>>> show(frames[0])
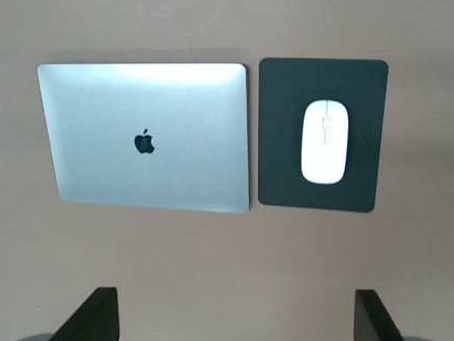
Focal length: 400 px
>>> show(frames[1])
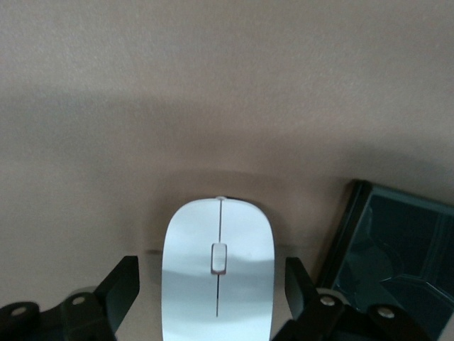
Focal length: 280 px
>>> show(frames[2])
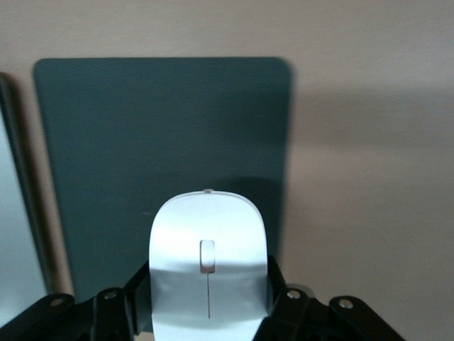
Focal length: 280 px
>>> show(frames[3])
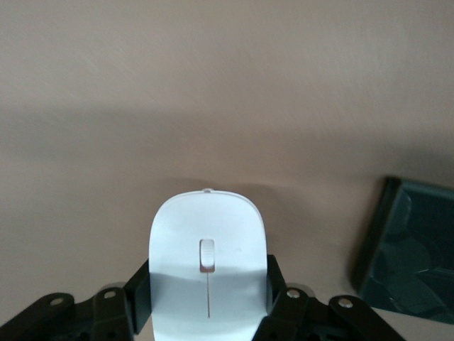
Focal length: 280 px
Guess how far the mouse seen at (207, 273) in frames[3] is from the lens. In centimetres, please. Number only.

12.4

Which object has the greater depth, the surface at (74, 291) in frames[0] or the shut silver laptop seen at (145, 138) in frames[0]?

surface at (74, 291) in frames[0]

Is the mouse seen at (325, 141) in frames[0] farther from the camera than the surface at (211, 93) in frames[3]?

Yes

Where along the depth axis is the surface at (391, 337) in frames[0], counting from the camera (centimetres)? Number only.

11.4

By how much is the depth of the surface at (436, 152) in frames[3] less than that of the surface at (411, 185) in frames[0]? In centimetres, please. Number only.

36.3

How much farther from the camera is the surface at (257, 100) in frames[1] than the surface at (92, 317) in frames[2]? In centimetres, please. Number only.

3.0

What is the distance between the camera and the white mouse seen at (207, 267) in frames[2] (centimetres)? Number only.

12.4

